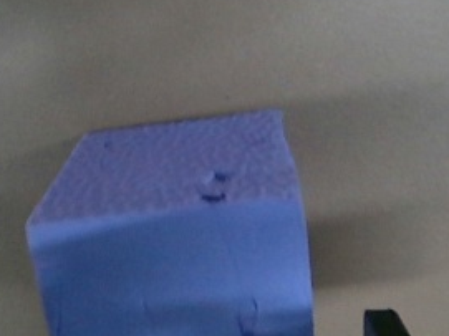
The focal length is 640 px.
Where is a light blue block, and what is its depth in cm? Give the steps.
Pixel: (169, 234)
Endpoints: (44, 303), (309, 270)
Size in the image = √((309 − 44)² + (303 − 270)²) = 267 px
Physical size ≈ 5.8 cm
Depth = focal length × physical size / size in the image = 640 × 5.8 / 267 = 13.9 cm
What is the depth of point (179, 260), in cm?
13.6
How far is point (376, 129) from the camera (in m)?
0.189
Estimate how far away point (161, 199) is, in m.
0.140
